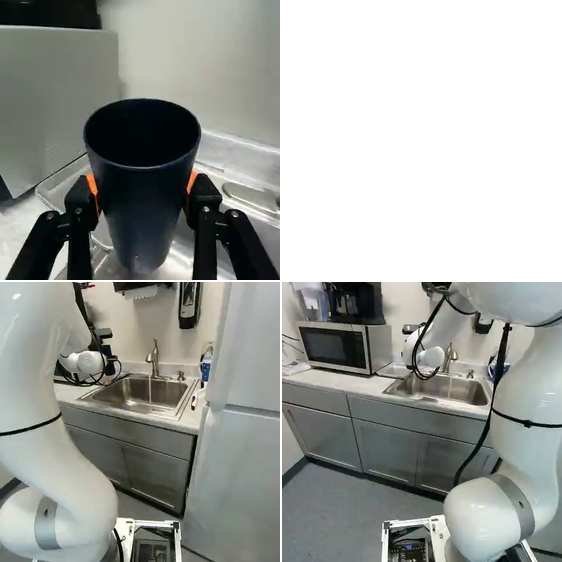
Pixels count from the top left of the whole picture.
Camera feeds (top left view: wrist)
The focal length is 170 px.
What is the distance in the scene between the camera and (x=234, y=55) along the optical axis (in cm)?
37.0

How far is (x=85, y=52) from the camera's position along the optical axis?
0.356m

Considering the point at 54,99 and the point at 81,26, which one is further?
the point at 81,26

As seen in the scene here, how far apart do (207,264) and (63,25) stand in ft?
1.386

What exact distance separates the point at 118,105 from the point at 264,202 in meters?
0.395

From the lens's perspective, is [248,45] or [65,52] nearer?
[65,52]

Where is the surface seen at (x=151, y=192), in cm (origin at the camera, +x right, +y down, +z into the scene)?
(0.7, 3.3, 10.5)

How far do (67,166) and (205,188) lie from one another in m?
0.362

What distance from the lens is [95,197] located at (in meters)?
0.137

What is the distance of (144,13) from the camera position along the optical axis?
0.428 metres

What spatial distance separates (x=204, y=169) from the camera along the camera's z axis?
46.1 cm

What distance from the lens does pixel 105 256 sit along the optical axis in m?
0.274

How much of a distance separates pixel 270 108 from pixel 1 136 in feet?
1.791

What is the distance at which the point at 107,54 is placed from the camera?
0.411 m

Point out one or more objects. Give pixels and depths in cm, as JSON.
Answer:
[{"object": "tray", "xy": [65, 179], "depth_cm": 41.1}]

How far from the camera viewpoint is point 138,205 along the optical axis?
112 millimetres

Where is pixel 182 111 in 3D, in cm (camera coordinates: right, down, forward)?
(3.4, -2.3, 13.5)

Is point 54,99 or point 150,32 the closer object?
point 54,99
